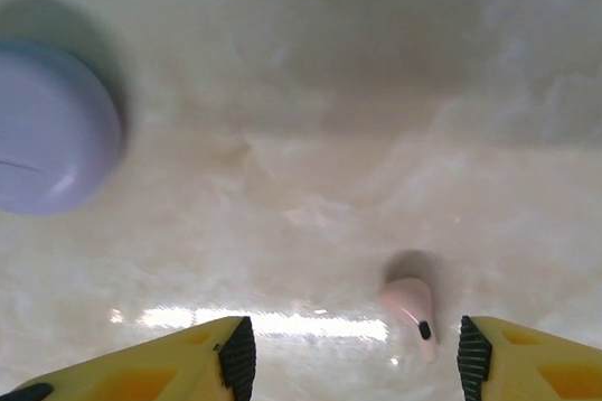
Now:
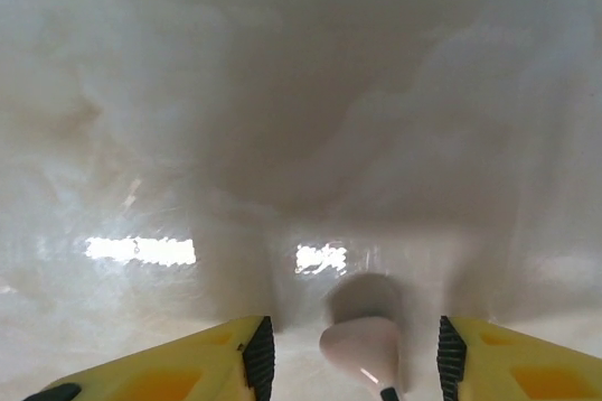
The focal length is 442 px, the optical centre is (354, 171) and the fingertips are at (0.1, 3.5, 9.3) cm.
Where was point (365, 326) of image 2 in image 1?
[407, 283]
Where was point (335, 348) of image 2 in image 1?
[384, 297]
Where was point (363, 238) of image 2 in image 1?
[405, 223]
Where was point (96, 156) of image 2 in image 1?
[245, 176]
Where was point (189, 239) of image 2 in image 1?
[293, 229]
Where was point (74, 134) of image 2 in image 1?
[235, 161]
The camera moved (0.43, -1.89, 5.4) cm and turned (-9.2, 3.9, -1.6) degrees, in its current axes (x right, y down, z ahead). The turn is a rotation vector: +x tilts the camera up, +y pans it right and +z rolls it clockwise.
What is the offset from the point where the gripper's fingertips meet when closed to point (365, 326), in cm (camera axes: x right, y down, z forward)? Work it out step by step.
Match in image 1: (407, 283)
Lens distortion: small
With the camera's turn undone = (407, 283) rotated by (9.2, -3.9, 1.6) degrees = (374, 210)
Shift in y = 210 − 326 = -116 px
Pixels from centre = 210 − 171 = 39 px
Depth = (focal length × move down − pixels from centre × move ahead) ÷ shift = (442 × (-1.89) − 39 × 5.4) ÷ (-116) = (-835.38 − 210.6) ÷ (-116) = -1045.98 ÷ (-116) = 9.0 cm
Right of the camera = (x − centre x) × depth ÷ focal length = (365 − 354) × 9.0 ÷ 442 = 0.2 cm
Down from the camera = (y − centre y) × depth ÷ focal length = (326 − 171) × 9.0 ÷ 442 = 3.2 cm
From the fingertips = (right, down, depth) − fingertips = (0.2, 3.2, 9.0) − (0.1, 3.5, 9.3) = (0.1, -0.3, -0.3) cm
Between the fingers? yes
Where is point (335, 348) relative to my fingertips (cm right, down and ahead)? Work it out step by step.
Match in image 1: (384, 297)
Lens distortion: small
With the camera's turn undone = (384, 297) rotated by (9.2, -3.9, 1.6) degrees = (351, 223)
Shift in y = 223 − 348 = -125 px
Pixels from centre = 223 − 171 = 52 px
Depth = (focal length × move down − pixels from centre × move ahead) ÷ shift = (442 × (-1.89) − 52 × 5.4) ÷ (-125) = (-835.38 − 280.8) ÷ (-125) = -1116.18 ÷ (-125) = 8.9 cm
Right of the camera = (x − centre x) × depth ÷ focal length = (335 − 354) × 8.9 ÷ 442 = -0.4 cm
Down from the camera = (y − centre y) × depth ÷ focal length = (348 − 171) × 8.9 ÷ 442 = 3.6 cm
From the fingertips = (right, down, depth) − fingertips = (-0.4, 3.6, 8.9) − (0.1, 3.5, 9.3) = (-0.5, 0.1, -0.4) cm
Between the fingers? yes
